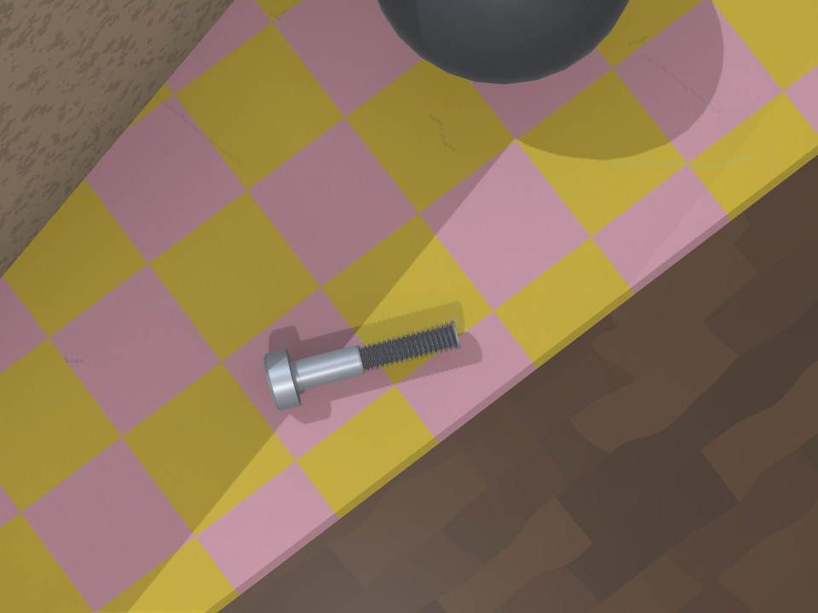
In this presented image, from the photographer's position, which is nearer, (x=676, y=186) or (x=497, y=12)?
(x=497, y=12)

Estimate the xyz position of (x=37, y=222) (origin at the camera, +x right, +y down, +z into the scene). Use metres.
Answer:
(-0.096, -0.022, 0.370)

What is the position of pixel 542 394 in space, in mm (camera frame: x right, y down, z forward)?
(94, 62, 1010)

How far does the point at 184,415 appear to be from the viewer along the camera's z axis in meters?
0.373

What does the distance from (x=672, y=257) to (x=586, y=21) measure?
7.5 cm

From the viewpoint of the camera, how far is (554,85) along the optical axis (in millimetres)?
381

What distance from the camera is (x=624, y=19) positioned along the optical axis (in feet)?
1.255

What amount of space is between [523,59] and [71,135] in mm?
110

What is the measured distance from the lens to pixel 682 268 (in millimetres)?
1017

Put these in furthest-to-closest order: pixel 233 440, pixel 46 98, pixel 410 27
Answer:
pixel 233 440 > pixel 410 27 > pixel 46 98

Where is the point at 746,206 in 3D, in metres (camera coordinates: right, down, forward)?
(0.089, -0.026, 0.380)

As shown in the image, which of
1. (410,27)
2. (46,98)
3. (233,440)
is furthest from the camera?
(233,440)

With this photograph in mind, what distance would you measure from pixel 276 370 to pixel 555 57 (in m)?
0.103

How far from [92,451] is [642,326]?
68.7cm

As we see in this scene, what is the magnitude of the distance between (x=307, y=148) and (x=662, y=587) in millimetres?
693

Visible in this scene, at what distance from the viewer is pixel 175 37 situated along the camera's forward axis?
0.362 m

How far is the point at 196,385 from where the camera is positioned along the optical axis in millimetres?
374

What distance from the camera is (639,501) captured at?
1.003 meters

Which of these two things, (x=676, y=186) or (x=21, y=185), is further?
(x=676, y=186)

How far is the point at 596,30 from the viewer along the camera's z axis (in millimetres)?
338

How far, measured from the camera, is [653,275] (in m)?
0.378

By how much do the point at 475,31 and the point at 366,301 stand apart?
8.2cm

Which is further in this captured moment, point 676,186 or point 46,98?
point 676,186
